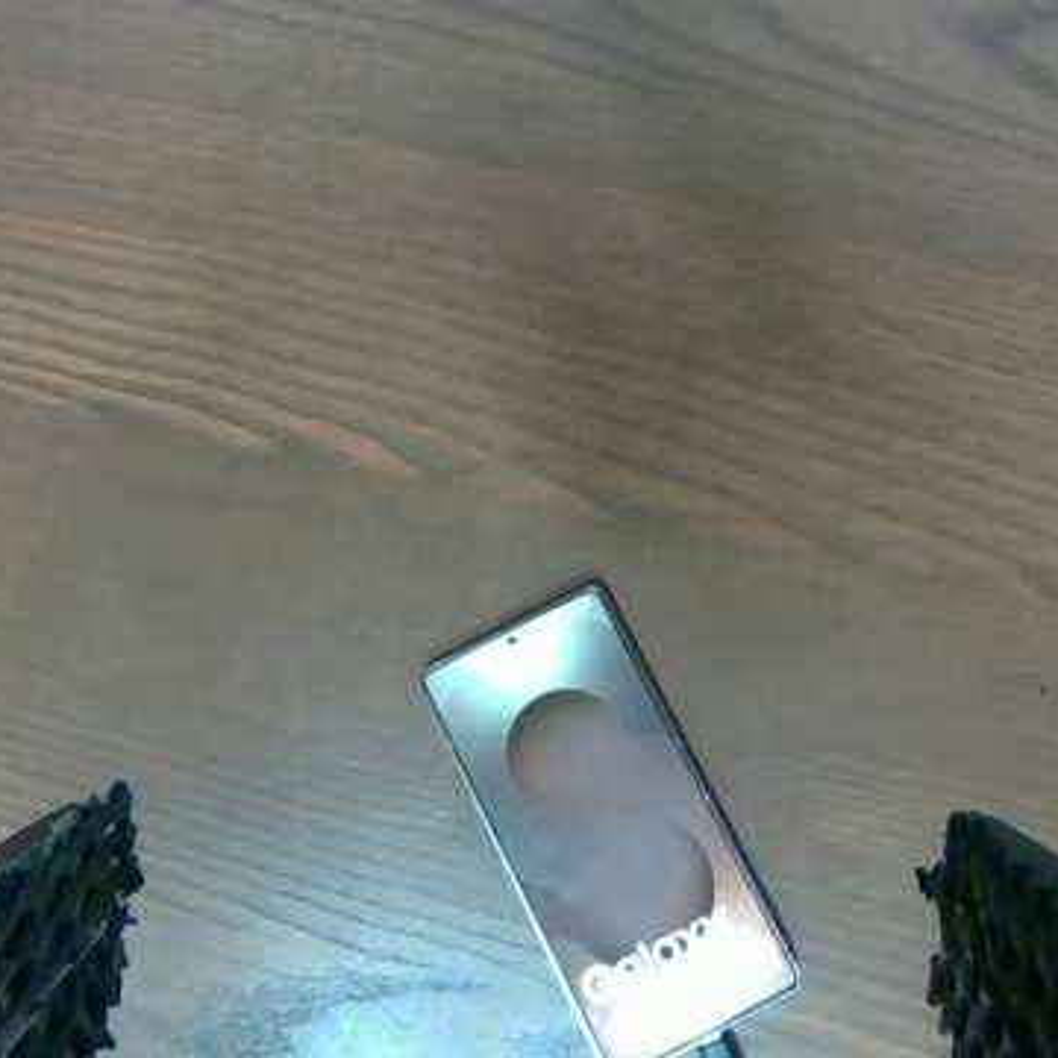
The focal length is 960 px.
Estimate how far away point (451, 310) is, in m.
0.40
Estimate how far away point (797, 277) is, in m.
0.40
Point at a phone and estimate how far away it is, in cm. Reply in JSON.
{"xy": [659, 930], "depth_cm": 34.9}
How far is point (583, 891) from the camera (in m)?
0.35
